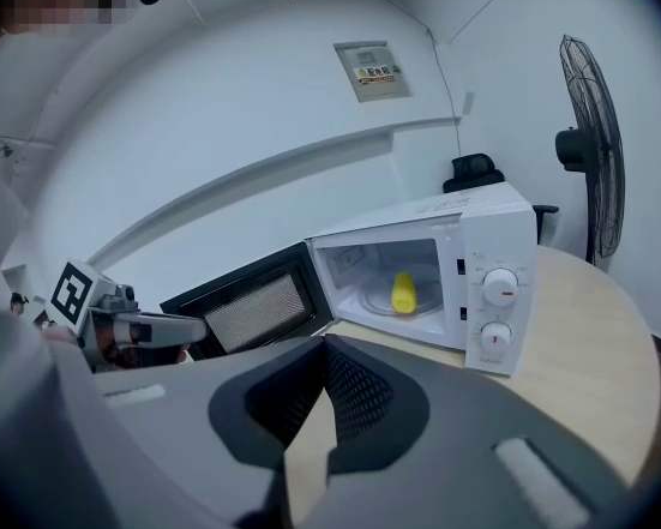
Estimate, in the real 3D scene, the distance from the corn near (403, 290) to the spot at pixel (173, 340). Answer: 0.382 m
Depth ordering question: the corn near (403, 290) in front of the spot at pixel (485, 175) relative to the camera? Return a boolean. Answer: true
Under 0.5 m from the camera, the spot at pixel (300, 200)? Return a boolean. Answer: false
How far would I have to move to get from the spot at pixel (484, 149) to the spot at pixel (392, 251) in a straight line? Answer: 1.310 m
Estimate the real-world distance between the spot at pixel (300, 200) and the spot at pixel (485, 175). Answer: 1.368 m
Kindly provide the distance between the spot at pixel (250, 156) and the spot at pixel (188, 324). Answer: 1.126 m
